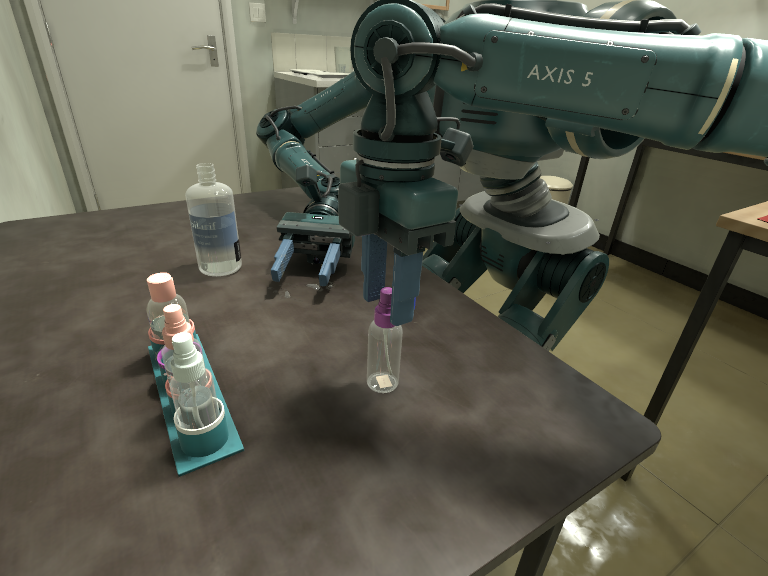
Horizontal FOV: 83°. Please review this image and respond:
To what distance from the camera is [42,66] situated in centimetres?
203.0

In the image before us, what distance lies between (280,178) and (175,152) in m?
0.64

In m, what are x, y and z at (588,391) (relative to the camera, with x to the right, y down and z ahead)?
(0.222, 0.112, 0.469)

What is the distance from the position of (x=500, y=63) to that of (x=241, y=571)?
37.9cm

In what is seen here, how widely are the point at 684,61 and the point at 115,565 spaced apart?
1.578 feet

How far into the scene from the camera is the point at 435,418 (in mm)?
425

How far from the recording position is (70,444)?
1.243ft

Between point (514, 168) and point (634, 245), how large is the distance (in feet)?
7.37

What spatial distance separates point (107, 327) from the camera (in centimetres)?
53.1

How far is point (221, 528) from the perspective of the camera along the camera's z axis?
320 mm

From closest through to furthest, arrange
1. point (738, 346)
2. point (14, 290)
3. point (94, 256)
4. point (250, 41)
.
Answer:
1. point (14, 290)
2. point (94, 256)
3. point (738, 346)
4. point (250, 41)

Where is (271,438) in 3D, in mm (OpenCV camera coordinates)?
(-103, 137, 394)

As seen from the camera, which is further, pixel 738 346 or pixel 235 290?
pixel 738 346

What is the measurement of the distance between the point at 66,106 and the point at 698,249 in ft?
10.83

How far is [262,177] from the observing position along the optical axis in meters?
2.80

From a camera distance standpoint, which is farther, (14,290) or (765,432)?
(765,432)

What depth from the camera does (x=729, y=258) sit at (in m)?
0.91

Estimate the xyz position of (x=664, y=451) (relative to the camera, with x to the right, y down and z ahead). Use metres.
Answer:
(0.883, 0.515, 1.362)

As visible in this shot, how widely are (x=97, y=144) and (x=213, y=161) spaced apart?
0.58 meters

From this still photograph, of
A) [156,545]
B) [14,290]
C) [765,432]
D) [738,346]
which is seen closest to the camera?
[156,545]

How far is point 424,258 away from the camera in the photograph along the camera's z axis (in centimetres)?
105.7

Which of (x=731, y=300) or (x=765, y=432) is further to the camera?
(x=731, y=300)

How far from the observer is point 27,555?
0.30 m
